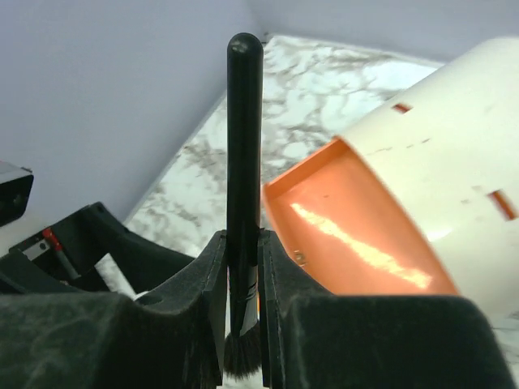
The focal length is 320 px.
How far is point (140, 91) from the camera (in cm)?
68.0
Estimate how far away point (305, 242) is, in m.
0.34
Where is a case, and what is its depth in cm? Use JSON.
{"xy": [422, 162], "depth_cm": 24.1}
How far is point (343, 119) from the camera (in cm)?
59.6
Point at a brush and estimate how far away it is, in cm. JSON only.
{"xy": [244, 121], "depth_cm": 10.4}
